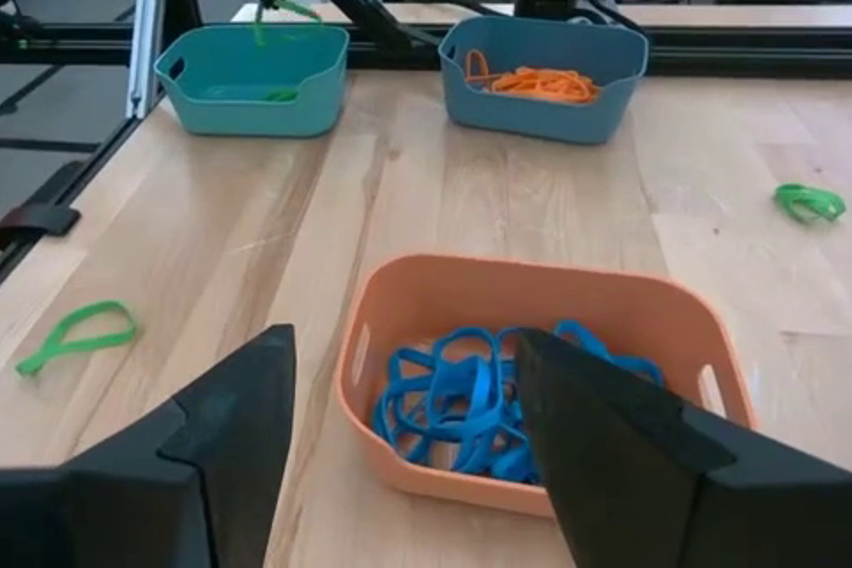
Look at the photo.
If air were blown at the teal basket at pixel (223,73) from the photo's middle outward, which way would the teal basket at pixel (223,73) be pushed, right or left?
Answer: left
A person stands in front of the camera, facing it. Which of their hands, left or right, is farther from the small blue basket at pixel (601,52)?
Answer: right
